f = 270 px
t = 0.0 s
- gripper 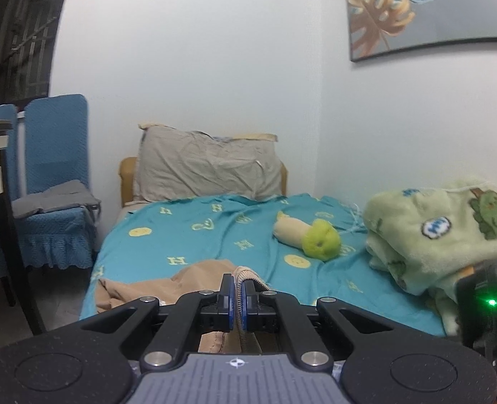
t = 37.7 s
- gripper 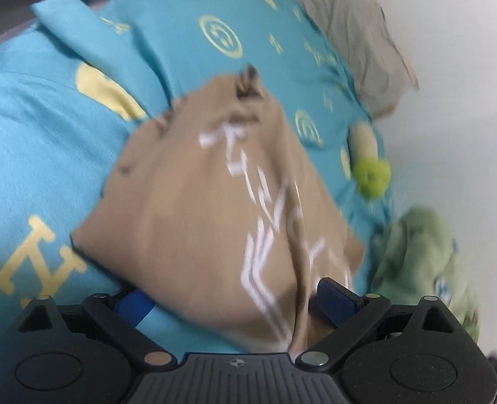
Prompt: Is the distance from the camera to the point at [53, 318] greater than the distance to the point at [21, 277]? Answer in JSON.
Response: {"result": false}

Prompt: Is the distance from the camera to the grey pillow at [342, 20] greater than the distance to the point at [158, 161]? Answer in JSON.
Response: {"result": true}

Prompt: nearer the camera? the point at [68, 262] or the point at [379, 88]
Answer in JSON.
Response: {"result": "point at [68, 262]"}

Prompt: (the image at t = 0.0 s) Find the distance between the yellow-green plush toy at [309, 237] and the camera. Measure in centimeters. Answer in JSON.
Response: {"result_cm": 68.3}

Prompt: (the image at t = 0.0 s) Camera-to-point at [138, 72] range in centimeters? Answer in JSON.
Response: {"result_cm": 116.1}

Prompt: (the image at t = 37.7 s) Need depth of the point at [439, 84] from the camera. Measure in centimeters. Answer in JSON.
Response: {"result_cm": 101.4}

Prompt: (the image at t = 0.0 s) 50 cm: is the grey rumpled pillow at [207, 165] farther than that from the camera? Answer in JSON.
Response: {"result": true}

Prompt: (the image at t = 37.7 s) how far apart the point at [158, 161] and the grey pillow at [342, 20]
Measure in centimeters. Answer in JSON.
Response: {"result_cm": 101.6}

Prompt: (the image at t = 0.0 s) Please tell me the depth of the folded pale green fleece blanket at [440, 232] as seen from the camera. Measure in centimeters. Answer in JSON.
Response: {"result_cm": 42.6}

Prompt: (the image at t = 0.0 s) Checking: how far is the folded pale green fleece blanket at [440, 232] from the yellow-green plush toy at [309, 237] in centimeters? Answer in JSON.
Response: {"result_cm": 34.0}

